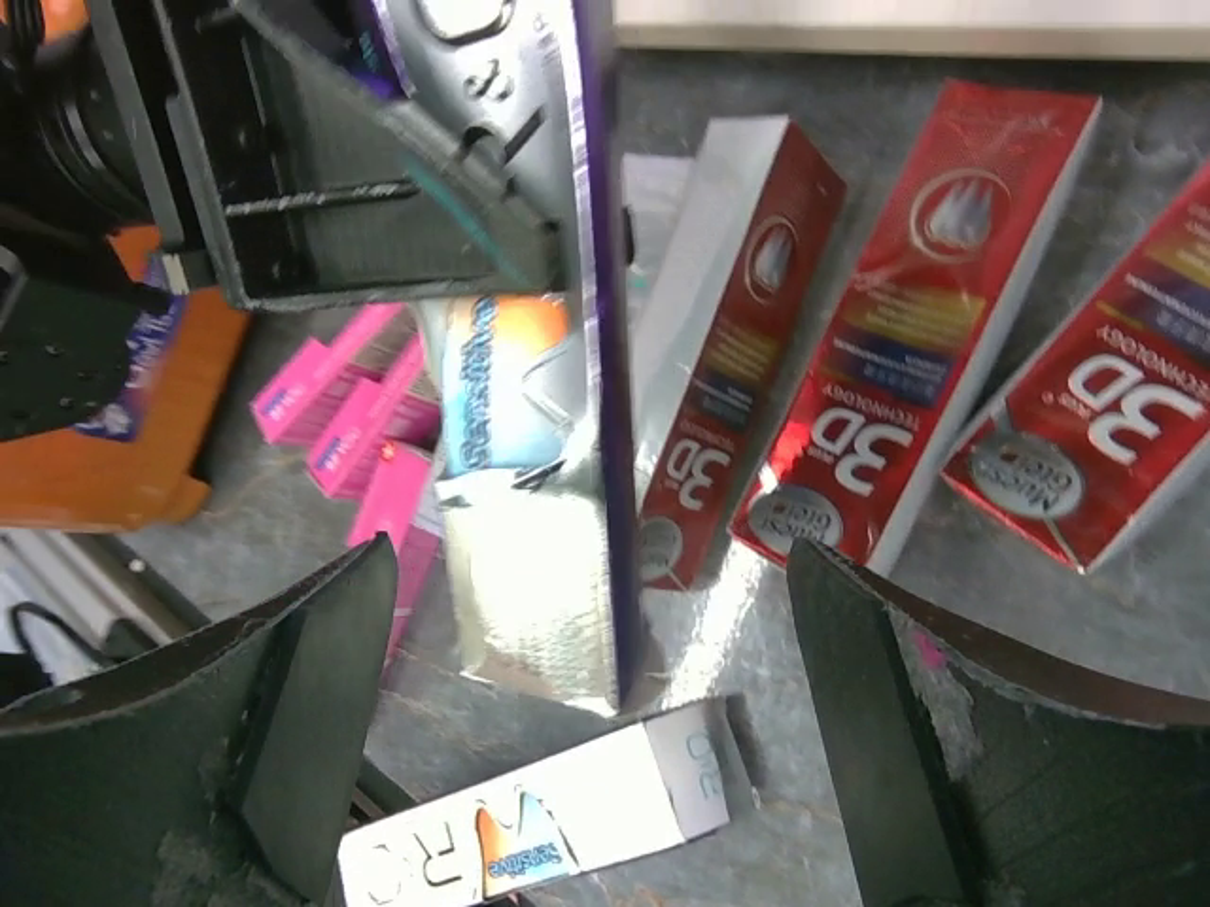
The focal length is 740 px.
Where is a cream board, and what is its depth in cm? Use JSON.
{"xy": [1040, 33], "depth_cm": 24.7}
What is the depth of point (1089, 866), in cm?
6.2
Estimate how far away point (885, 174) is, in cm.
32.7
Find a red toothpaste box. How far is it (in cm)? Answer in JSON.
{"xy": [948, 263], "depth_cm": 27.1}
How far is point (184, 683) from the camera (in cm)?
7.9
